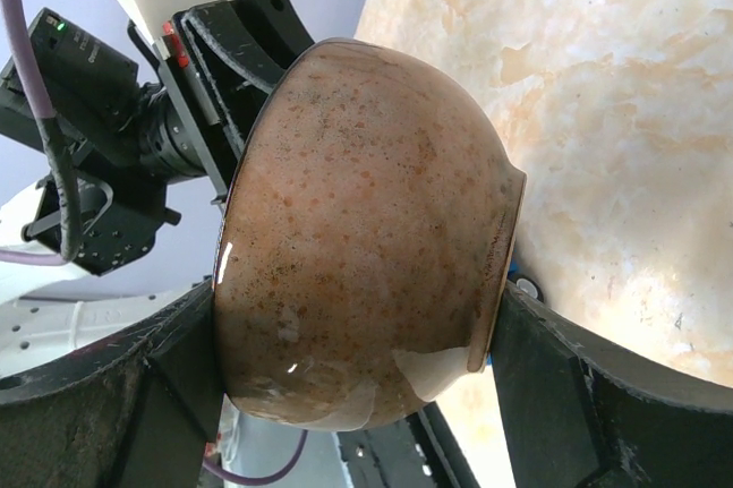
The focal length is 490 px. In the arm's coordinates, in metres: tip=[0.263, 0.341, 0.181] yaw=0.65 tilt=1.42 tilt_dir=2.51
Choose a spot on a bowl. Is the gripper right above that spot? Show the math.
Bowl: at (380, 185)
Where the gripper would land: (681, 328)
Error right in the picture ≈ 0.043 m (measured in the arm's xy plane; from this camera angle, the point appears left of the landing spot)
Error up in the picture ≈ 0.012 m
Picture right, in the arm's axes = (cos(yaw), sin(yaw)) = (cos(0.65), sin(0.65)) = (0.796, 0.605)
Picture up, in the arm's axes = (-sin(yaw), cos(yaw)) = (-0.605, 0.796)
Move = error right × picture right + error up × picture up = 0.043 × (0.796, 0.605) + 0.012 × (-0.605, 0.796) = (0.027, 0.036) m
Target = tip + move = (0.263, 0.341) + (0.027, 0.036) = (0.290, 0.377) m
Distance to move = √(0.027² + 0.036²) = 0.045 m
Lined up (within 0.02 m)? 0.045 ≥ 0.02, so no
